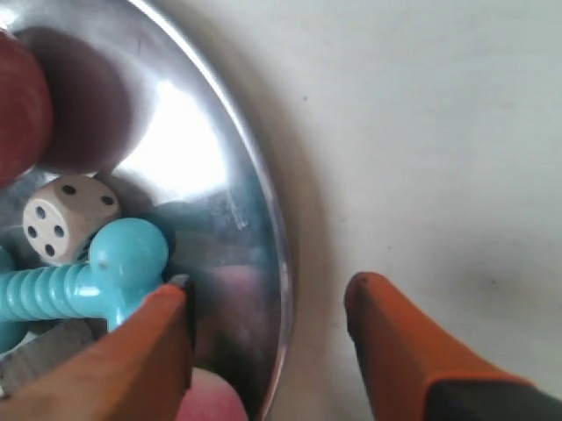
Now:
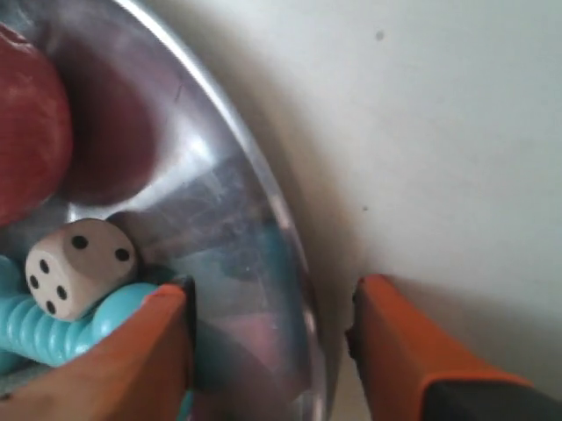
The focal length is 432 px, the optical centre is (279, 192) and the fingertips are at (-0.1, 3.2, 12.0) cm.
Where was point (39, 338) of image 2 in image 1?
[40, 293]
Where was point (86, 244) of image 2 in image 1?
[75, 191]
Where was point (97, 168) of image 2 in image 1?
[74, 137]
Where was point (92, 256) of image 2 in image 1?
[82, 201]
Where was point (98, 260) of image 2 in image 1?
[88, 204]
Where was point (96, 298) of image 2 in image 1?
[90, 233]
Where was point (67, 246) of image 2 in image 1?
[59, 193]
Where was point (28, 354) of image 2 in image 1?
[30, 314]
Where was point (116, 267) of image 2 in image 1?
[103, 209]
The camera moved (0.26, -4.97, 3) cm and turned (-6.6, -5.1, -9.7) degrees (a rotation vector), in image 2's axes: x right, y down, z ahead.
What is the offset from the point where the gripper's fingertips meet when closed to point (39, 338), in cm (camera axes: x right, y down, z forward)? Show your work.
Same point in image 1: (40, 293)
Lens distortion: small
Corrected for the turn = (40, 293) rotated by (6.6, 5.1, 9.7) degrees = (82, 203)
Shift in y = 203 - 338 = -135 px
Pixels from centre = 203 - 192 = 11 px
Depth = (focal length * move down - pixels from centre * move ahead) / shift = (432 * (-4.97) - 11 * 3) / (-135) = (-2147.04 - 33) / (-135) = -2180.04 / (-135) = 16.1 cm
Right of the camera: about -8.8 cm
Down from the camera: about 5.4 cm
Offset = (right, down, depth) - fingertips = (-8.8, 5.4, 16.1) - (-0.1, 3.2, 12.0) = (-8.7, 2.2, 4.1) cm
Between the fingers? no
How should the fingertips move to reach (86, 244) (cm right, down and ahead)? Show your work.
Same point in image 1: (75, 191)
Lens distortion: small
Corrected for the turn = (75, 191) rotated by (6.6, 5.1, 9.7) degrees = (125, 112)
Shift in y = 112 - 244 = -132 px
Pixels from centre = 112 - 192 = -80 px
Depth = (focal length * move down - pixels from centre * move ahead) / shift = (432 * (-4.97) - (-80) * 3) / (-132) = (-2147.04 - (-240)) / (-132) = -1907.04 / (-132) = 14.4 cm
Right of the camera = (x - centre x) * depth / focal length = (86 - 279) * 14.4 / 432 = -6.4 cm
Down from the camera = (y - centre y) * depth / focal length = (244 - 192) * 14.4 / 432 = 1.7 cm
Offset = (right, down, depth) - fingertips = (-6.4, 1.7, 14.4) - (-0.1, 3.2, 12.0) = (-6.3, -1.5, 2.4) cm
Between the fingers? no
